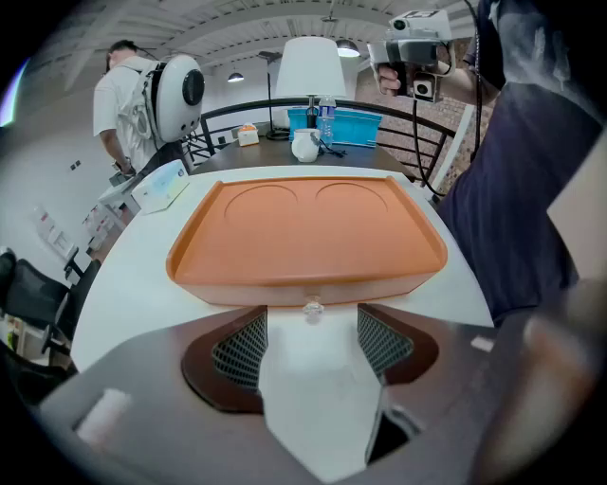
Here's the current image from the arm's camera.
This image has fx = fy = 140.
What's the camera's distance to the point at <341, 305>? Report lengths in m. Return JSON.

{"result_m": 0.165}

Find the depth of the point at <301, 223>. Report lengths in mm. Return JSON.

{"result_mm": 149}

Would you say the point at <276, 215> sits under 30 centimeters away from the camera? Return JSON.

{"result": true}

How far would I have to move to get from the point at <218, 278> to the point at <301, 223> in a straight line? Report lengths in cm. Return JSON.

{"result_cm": 9.6}

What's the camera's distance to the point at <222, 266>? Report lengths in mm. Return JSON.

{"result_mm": 119}

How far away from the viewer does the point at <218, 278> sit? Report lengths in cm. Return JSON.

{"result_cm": 11.3}

